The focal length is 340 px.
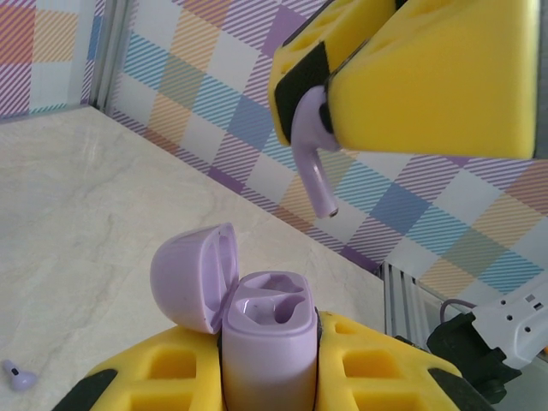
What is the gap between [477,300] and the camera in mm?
722

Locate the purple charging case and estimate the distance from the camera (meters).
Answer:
(265, 342), 0.062 meters

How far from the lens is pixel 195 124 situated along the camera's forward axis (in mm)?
740

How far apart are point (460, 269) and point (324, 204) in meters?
0.742

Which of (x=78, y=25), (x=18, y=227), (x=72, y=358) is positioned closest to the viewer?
(x=72, y=358)

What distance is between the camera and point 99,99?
74.6 centimetres

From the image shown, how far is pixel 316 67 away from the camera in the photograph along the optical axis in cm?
8.7

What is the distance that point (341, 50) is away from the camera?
0.303 ft

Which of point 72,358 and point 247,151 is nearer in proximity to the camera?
point 72,358

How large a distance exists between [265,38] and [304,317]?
2.150 ft

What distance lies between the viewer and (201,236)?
0.074 meters

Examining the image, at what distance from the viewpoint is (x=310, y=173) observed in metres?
0.084

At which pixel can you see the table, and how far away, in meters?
[86,214], 0.465 meters

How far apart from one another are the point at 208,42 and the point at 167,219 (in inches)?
14.58

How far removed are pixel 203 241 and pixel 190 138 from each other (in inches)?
28.50

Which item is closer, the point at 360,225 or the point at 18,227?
the point at 18,227

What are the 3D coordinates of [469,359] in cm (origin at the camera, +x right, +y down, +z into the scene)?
(22.8, 17.3, 37.7)

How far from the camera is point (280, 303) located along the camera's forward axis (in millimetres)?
77

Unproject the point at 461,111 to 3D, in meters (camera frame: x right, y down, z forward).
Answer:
(0.037, -0.018, 0.063)
